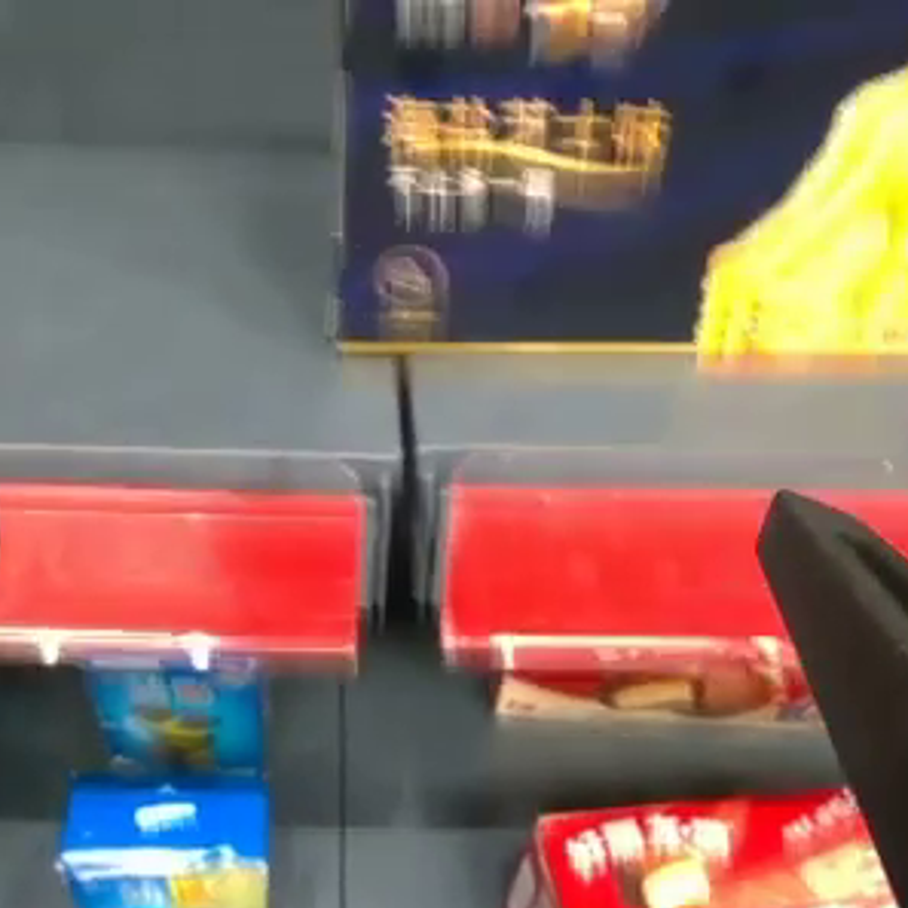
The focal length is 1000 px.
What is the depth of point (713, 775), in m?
0.607
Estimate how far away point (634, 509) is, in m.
0.230
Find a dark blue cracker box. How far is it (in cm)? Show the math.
Position in the image: (166, 842)
Endpoints: (59, 866), (267, 866)
Apparent span = 267 − 59 = 208 px
True span ≈ 9.7 cm
Depth = focal length × true span / apparent span = 1000 × 9.7 / 208 = 46.6 cm
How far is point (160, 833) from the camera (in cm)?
46.9
